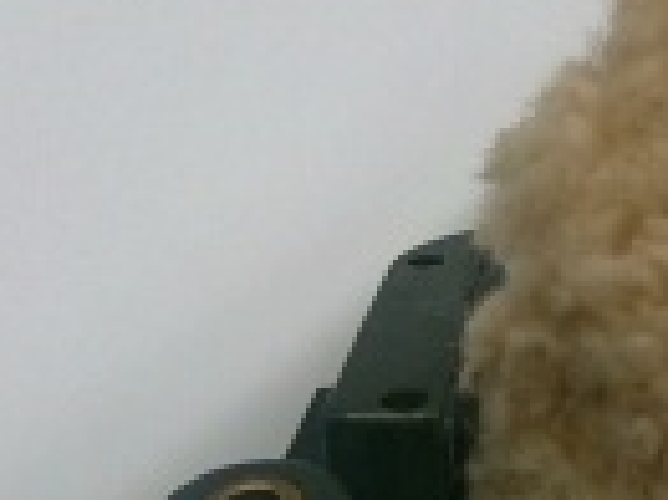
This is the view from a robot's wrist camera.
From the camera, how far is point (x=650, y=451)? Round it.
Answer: About 8 cm
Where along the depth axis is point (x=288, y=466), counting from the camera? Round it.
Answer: About 8 cm
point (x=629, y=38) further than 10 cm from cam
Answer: Nope
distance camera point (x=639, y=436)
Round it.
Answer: About 8 cm
